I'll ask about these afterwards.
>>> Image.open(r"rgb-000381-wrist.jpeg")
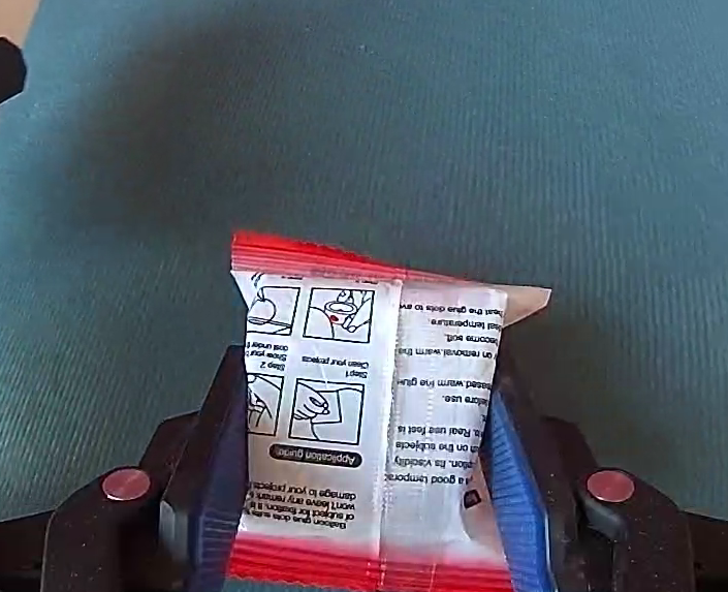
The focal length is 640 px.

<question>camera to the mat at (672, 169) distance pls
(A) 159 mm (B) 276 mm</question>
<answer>(A) 159 mm</answer>
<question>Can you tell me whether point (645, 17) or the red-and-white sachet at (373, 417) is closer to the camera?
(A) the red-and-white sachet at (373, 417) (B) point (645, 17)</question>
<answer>(A) the red-and-white sachet at (373, 417)</answer>
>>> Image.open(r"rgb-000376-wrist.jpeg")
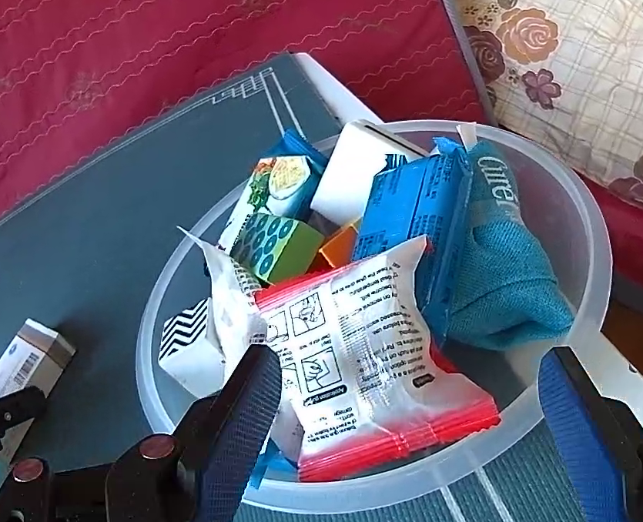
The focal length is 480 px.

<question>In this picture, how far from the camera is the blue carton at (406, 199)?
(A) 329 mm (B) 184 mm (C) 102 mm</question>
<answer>(B) 184 mm</answer>
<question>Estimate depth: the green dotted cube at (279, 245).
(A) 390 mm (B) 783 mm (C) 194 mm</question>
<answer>(C) 194 mm</answer>
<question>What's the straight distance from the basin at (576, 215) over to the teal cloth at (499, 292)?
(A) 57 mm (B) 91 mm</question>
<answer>(A) 57 mm</answer>
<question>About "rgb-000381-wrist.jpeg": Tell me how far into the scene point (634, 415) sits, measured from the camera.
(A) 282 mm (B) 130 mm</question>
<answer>(B) 130 mm</answer>
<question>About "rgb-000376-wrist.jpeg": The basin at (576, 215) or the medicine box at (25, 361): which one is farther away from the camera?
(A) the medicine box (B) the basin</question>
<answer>(A) the medicine box</answer>
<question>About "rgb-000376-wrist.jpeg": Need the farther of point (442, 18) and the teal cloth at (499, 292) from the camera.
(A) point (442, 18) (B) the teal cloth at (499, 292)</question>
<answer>(A) point (442, 18)</answer>
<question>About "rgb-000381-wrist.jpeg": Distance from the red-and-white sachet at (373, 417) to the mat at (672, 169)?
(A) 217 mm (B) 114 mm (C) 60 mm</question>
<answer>(B) 114 mm</answer>
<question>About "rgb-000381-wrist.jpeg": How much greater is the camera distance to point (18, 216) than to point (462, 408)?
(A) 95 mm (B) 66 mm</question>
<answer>(A) 95 mm</answer>
